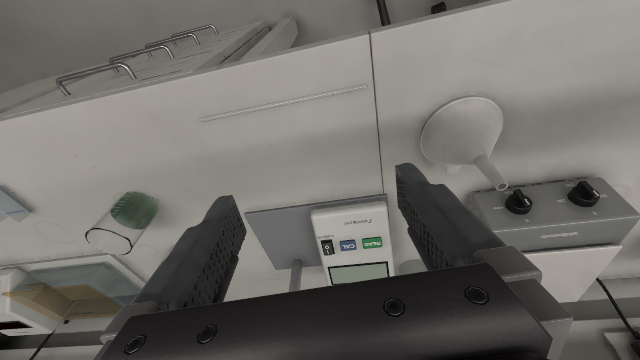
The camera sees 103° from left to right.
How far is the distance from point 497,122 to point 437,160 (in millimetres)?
90

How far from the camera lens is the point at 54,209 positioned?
0.522m

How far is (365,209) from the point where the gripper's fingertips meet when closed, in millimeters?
312

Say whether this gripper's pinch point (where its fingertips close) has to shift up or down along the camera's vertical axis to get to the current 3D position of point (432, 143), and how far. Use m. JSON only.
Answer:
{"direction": "up", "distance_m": 0.065}

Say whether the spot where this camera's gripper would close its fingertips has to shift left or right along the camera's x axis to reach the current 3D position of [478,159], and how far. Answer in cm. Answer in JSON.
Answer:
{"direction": "right", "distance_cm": 20.1}

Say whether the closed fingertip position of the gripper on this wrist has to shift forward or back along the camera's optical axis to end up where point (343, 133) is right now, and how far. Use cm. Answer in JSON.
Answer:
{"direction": "forward", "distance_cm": 23.7}

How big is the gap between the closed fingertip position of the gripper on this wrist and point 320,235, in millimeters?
339

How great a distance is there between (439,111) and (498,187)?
12.7cm

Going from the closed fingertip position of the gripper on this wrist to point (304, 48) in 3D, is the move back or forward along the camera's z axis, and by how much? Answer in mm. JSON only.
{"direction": "forward", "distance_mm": 169}

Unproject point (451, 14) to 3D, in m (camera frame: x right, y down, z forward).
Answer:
(0.151, -0.189, 0.292)

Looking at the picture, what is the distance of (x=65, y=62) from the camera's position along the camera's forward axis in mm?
1209

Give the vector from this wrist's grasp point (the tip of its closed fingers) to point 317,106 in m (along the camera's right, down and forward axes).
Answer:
(-0.002, -0.117, 0.212)

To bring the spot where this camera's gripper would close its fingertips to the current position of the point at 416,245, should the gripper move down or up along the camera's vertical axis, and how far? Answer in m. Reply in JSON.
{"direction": "down", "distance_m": 0.018}

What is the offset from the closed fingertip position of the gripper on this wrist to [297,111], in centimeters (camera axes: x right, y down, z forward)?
(-3.1, -11.2, 21.7)

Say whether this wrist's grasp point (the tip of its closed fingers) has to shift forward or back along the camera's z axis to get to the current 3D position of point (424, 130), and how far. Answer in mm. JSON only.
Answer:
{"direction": "forward", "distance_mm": 221}

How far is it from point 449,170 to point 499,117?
0.349 feet

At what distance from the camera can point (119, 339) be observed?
0.062 metres

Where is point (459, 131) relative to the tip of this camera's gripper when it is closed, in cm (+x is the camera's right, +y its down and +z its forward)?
(18.7, -7.6, 18.5)

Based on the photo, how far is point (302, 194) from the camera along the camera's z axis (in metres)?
0.472

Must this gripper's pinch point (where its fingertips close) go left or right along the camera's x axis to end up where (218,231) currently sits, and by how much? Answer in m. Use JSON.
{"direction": "left", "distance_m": 0.046}
